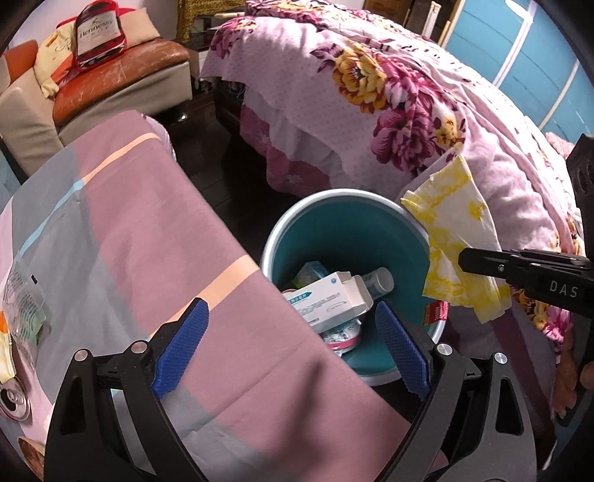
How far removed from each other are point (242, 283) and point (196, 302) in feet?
0.19

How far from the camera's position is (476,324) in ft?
1.07

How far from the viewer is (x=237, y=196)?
2.717 feet

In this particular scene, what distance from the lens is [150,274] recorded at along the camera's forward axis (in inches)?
5.85

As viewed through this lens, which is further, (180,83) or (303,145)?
(180,83)

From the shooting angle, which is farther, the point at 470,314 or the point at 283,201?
the point at 283,201

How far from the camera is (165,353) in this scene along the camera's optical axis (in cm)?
6.7

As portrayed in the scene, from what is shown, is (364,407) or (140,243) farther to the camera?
(140,243)

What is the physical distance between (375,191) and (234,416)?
1.195 ft

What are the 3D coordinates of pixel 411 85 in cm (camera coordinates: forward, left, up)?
(23.5, -17.0, 22.2)

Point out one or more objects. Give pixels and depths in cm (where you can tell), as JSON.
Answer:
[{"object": "bin", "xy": [345, 230], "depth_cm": 33.1}, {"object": "sofa", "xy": [111, 85]}, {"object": "bed", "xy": [390, 111], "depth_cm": 26.7}]

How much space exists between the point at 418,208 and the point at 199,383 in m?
0.21

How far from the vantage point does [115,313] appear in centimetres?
12.9

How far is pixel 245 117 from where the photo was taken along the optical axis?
545 millimetres

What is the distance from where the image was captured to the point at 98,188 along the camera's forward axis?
0.17 meters

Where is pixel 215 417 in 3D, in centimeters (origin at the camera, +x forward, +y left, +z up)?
(11.1, 5.0, -11.6)

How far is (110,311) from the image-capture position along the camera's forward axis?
0.421 feet

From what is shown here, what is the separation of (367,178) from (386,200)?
0.07 m
